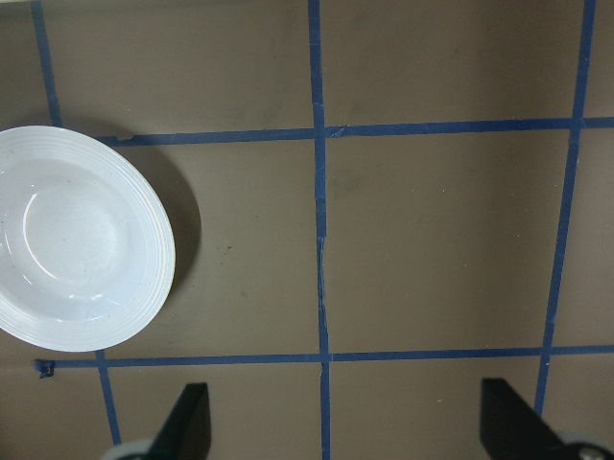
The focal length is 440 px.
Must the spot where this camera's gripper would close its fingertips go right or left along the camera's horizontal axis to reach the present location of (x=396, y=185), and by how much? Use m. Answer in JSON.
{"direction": "right", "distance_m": 0.070}

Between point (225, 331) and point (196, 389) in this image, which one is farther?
point (225, 331)

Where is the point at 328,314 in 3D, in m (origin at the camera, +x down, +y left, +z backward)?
(0.093, -0.017, -0.467)

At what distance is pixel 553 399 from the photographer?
1.616 ft

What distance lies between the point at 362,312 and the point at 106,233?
0.883 ft

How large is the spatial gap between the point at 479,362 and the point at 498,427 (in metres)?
0.38

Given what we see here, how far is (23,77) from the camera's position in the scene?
1.321ft

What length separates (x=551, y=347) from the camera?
0.47 metres

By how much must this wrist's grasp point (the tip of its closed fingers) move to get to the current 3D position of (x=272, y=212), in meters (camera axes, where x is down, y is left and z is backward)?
(-0.075, 0.050, -0.276)

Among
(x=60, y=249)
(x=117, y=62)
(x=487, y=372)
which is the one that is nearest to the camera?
(x=117, y=62)

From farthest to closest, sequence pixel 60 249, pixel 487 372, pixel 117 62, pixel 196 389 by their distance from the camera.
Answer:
pixel 487 372, pixel 60 249, pixel 117 62, pixel 196 389

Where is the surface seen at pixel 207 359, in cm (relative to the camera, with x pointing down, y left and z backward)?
(14.5, 11.5, -48.4)

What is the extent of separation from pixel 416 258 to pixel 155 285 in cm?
25.8

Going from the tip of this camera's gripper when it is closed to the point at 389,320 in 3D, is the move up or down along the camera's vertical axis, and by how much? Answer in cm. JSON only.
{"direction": "down", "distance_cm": 3.9}

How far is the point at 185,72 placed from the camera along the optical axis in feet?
1.31

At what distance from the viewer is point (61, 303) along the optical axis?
449mm

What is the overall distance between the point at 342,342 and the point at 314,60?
0.938 feet

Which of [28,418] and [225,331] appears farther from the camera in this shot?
[28,418]

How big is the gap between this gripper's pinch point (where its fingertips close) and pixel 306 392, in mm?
357

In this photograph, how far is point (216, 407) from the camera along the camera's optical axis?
501 millimetres

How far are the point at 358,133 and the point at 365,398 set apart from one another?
291 mm

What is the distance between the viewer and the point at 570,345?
0.47m

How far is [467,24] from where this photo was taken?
385mm

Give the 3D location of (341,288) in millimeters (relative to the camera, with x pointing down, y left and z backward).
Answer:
(64, -29, -458)

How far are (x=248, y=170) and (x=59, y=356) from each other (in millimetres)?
299

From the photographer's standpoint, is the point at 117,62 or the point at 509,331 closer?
the point at 117,62

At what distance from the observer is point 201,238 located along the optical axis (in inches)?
17.49
